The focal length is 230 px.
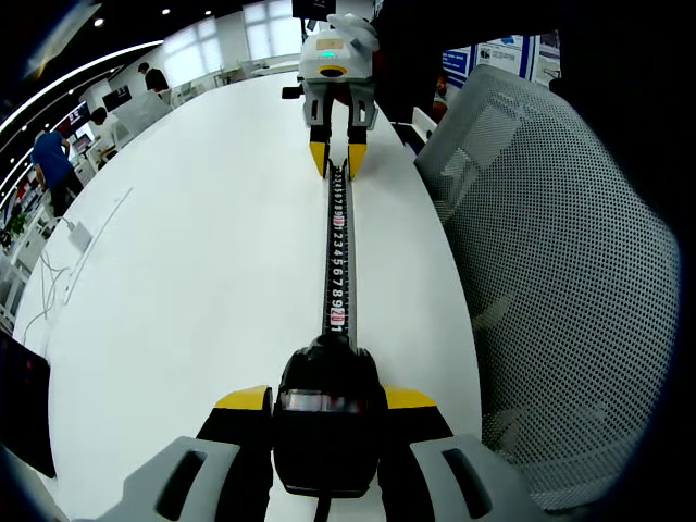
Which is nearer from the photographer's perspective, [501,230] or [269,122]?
[501,230]

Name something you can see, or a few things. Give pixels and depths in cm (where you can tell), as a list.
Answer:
- case (326, 419): 7.1 cm
- grey mesh chair (555, 272)

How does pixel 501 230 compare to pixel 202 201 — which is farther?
pixel 202 201

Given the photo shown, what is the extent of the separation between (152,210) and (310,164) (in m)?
0.274

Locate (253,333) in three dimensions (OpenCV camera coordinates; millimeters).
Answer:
(-66, 47, 174)

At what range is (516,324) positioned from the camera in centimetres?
15.5

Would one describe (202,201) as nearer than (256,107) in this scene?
Yes

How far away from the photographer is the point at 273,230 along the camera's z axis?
0.764 feet

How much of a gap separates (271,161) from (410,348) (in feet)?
1.042

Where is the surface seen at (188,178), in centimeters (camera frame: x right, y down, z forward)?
(-25.9, -16.9, 32.1)

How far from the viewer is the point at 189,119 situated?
0.618 metres

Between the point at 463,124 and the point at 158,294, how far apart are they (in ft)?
1.411

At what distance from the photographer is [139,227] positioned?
265mm

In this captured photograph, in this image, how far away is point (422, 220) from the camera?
23.3 cm

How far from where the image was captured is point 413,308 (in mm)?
180

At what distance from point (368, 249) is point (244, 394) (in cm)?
16.5

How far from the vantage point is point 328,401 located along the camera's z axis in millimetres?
76

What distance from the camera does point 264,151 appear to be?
33.8cm
